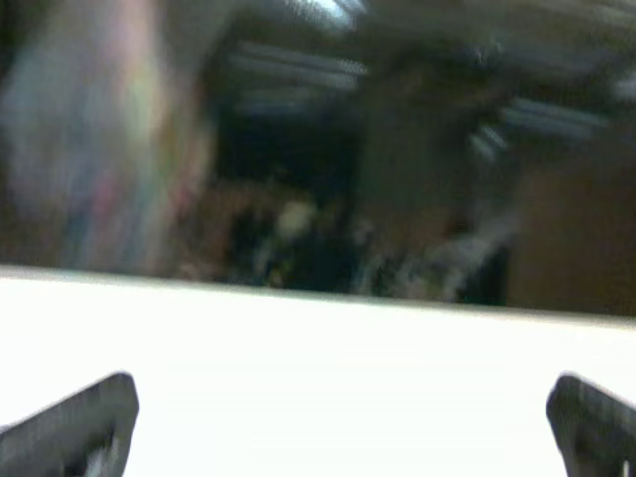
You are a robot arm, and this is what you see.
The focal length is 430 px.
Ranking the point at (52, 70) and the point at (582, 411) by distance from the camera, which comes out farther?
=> The point at (52, 70).
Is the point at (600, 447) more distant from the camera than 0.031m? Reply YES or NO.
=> YES.
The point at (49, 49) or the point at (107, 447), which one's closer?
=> The point at (107, 447).
